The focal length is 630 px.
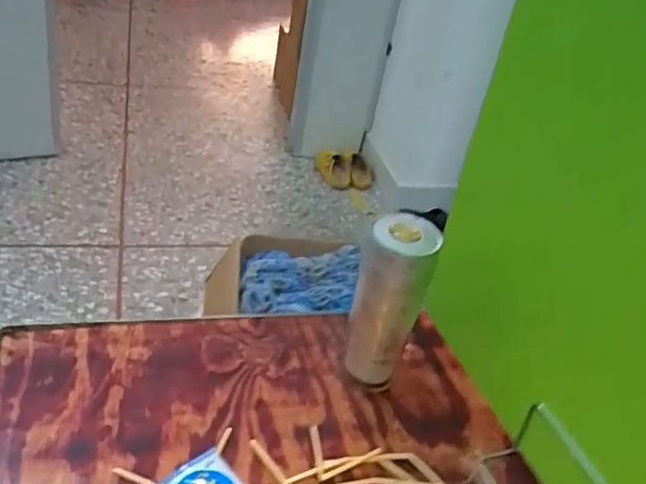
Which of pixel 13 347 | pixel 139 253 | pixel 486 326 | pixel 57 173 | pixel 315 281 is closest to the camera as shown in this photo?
pixel 13 347

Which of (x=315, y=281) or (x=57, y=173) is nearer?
(x=315, y=281)

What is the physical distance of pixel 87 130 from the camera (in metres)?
2.282

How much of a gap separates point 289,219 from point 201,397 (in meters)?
1.354

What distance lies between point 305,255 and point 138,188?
1.026 m

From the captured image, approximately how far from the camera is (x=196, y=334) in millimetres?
703

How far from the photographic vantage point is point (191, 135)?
228.1cm

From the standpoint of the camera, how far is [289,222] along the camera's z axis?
1976mm

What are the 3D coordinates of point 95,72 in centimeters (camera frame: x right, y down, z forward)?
(-98.2, -73.5, 266.7)

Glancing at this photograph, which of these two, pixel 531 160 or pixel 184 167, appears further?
pixel 184 167

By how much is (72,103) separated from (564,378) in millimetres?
2149

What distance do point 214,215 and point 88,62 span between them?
1.225m

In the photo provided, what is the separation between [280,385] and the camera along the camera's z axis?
2.172 feet

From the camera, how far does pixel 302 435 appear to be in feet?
2.031

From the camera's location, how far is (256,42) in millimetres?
2776

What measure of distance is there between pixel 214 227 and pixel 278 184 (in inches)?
12.35

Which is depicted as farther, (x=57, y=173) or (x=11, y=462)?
(x=57, y=173)

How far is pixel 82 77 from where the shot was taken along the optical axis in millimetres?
2657

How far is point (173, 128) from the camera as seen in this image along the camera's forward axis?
2245 millimetres

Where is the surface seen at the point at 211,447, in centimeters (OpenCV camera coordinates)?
(-10.2, 18.7, 58.0)

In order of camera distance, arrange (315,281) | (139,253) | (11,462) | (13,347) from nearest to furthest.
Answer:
1. (11,462)
2. (13,347)
3. (315,281)
4. (139,253)

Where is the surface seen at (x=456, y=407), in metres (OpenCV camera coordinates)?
(0.139, 0.172, 0.673)

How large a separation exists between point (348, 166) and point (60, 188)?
3.165 ft
